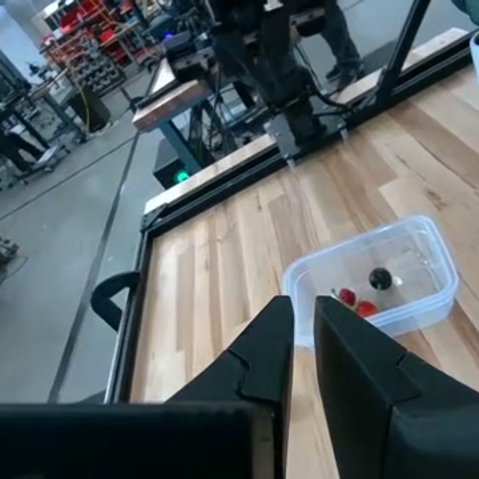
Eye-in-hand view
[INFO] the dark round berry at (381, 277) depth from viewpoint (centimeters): 46.9
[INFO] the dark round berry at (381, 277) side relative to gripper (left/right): right
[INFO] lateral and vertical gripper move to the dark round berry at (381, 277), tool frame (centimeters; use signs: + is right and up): 10.9, -13.9
